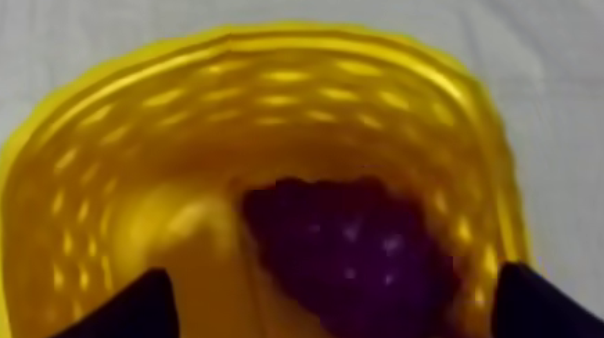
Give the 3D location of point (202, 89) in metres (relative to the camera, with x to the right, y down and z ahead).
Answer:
(-0.040, -0.031, 0.210)

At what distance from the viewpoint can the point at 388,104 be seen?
0.707ft

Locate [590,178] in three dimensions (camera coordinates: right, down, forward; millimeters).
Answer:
(171, 6, 287)

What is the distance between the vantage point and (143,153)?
22.9cm

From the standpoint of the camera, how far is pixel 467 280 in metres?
0.212

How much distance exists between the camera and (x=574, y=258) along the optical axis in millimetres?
277

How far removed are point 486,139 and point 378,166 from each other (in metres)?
0.063

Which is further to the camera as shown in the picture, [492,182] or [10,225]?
[492,182]

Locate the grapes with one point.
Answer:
(355, 255)

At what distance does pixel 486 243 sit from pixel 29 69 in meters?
0.247

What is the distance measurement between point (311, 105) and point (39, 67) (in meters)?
0.158

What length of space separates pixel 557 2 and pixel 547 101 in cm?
7.2

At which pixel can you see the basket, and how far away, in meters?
(291, 96), 0.225 meters

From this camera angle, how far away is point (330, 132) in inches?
9.34

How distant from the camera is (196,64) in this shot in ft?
0.615

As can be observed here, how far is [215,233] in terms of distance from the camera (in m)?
0.260

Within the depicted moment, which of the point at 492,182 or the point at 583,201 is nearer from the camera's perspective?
the point at 492,182

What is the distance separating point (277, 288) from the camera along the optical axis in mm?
257

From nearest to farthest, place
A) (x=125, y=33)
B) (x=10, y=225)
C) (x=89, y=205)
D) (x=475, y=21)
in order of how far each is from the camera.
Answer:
(x=10, y=225) < (x=89, y=205) < (x=125, y=33) < (x=475, y=21)
